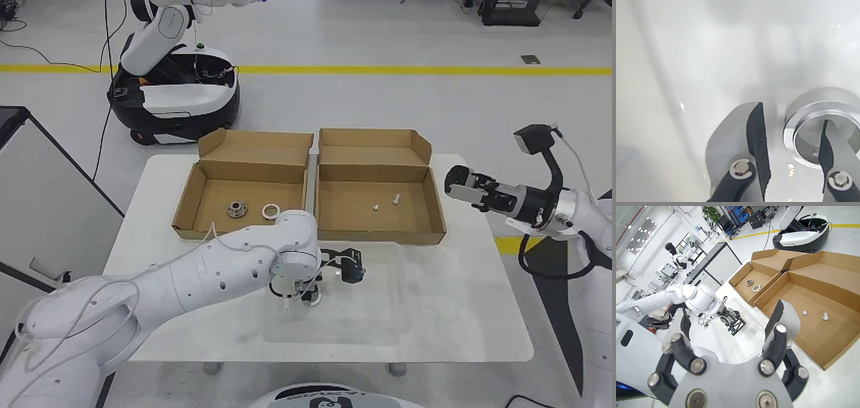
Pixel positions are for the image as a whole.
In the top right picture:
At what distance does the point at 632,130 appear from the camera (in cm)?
15.8

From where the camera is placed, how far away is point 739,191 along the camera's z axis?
0.258 ft

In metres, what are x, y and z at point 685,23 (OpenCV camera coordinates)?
(-0.023, -0.035, 0.111)

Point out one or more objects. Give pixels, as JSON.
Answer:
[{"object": "silver ring", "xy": [834, 100]}]

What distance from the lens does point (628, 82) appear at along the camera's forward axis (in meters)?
0.138

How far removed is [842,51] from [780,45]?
0.094 feet

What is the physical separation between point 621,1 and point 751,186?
0.101 meters

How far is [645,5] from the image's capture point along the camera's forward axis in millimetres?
112

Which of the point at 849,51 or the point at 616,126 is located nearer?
the point at 849,51

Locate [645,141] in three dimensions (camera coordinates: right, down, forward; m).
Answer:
(-0.062, 0.028, 0.161)

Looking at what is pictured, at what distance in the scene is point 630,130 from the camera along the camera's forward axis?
0.520 feet

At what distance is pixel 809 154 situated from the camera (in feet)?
0.399

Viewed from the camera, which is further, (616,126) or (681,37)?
(616,126)

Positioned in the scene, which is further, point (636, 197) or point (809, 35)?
point (636, 197)

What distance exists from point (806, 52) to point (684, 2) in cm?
5.8

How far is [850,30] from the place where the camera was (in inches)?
3.58

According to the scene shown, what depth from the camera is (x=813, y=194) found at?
5.92 inches

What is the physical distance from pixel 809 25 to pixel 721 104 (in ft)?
0.209
